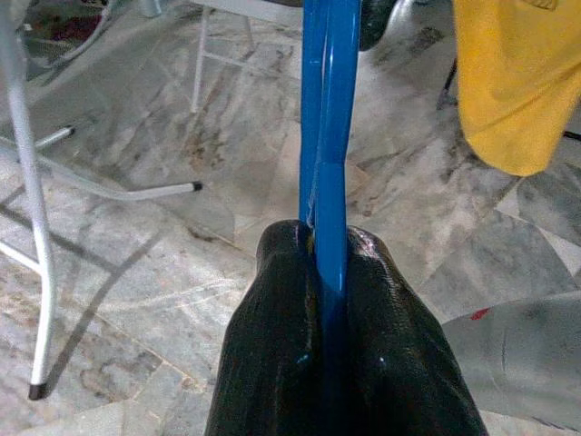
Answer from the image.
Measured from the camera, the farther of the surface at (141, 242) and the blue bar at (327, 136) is the surface at (141, 242).
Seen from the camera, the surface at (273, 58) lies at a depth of 139.9 centimetres.
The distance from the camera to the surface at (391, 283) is 6.7 centimetres.
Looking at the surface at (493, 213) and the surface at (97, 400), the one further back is the surface at (493, 213).
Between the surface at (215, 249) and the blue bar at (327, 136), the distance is 88.1 centimetres.
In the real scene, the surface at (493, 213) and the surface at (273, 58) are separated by 94.9 centimetres, point to point.
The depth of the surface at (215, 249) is 92.9 centimetres.
